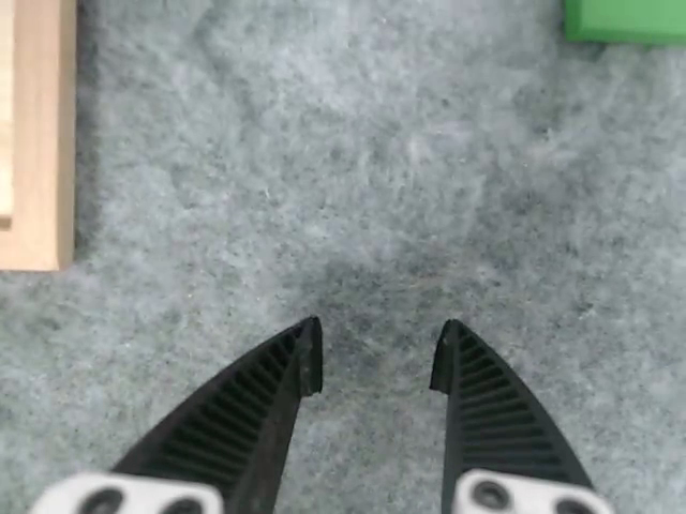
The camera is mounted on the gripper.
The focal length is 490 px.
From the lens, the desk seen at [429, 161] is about fourteen centimetres away.
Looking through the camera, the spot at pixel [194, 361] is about fourteen centimetres away.
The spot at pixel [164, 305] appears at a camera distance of thirteen centimetres.
